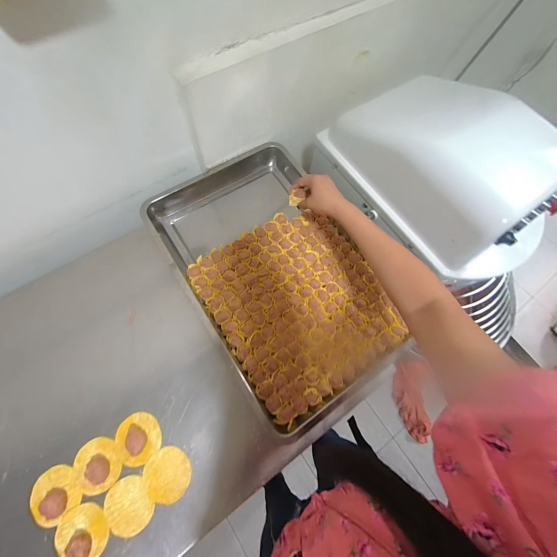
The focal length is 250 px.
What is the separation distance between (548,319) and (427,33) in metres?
1.410

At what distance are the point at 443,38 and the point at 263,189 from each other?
2.584ft

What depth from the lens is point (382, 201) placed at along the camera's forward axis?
1.879ft

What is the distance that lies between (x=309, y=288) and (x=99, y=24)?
20.78 inches

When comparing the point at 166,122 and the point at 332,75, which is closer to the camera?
the point at 166,122

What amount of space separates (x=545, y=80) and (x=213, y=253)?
123.0 centimetres

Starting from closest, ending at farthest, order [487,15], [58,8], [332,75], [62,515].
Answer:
[58,8] < [62,515] < [332,75] < [487,15]

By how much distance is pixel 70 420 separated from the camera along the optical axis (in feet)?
1.570

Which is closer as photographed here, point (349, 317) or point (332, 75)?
point (349, 317)

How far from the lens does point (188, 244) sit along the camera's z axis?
32.68 inches

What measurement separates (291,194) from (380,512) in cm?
48.8

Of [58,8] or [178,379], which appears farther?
[178,379]

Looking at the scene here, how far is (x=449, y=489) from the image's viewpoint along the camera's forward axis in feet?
0.630

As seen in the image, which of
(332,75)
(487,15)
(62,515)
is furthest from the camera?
(487,15)

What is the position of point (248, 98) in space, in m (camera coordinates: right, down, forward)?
(-0.063, -0.380, 0.535)

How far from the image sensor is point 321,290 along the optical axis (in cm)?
55.2

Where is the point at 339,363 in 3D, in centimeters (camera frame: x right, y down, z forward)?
(12.3, 17.0, 50.6)

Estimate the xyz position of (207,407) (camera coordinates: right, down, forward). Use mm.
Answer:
(-138, 252, 492)

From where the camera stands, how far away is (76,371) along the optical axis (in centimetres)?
51.1

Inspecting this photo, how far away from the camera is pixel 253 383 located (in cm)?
48.6

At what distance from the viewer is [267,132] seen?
62.9 centimetres

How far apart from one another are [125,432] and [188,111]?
0.615 m

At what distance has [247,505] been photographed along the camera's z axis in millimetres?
1082
